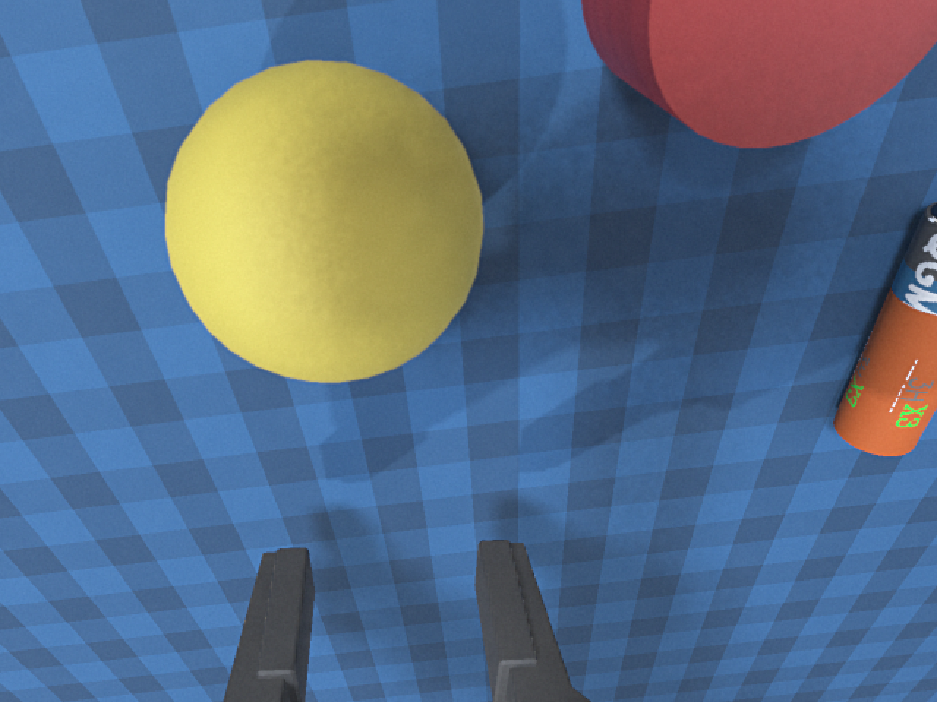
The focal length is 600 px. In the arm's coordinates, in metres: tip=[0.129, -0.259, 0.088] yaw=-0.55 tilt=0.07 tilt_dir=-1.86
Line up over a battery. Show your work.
Battery: at (930, 322)
Where the gripper would land: (390, 486)
Gap right in the image ≈ 0.093 m
Gap up in the image ≈ 0.051 m
Image right, in the arm's axes = (cos(yaw), sin(yaw)) = (cos(-0.55), sin(-0.55)) = (0.853, -0.523)
Image up, in the arm's axes = (-sin(yaw), cos(yaw)) = (0.523, 0.853)
Move = gap right · image right + gap up · image up = 0.093 · (0.853, -0.523) + 0.051 · (0.523, 0.853) = (0.106, -0.005) m
Goal = tip + move = (0.129, -0.259) + (0.106, -0.005) = (0.235, -0.264) m
Distance to move = √(0.106² + (-0.005)²) = 0.106 m
Lined up to begin with (within 0.02 m)? 0.106 ≥ 0.02, so no
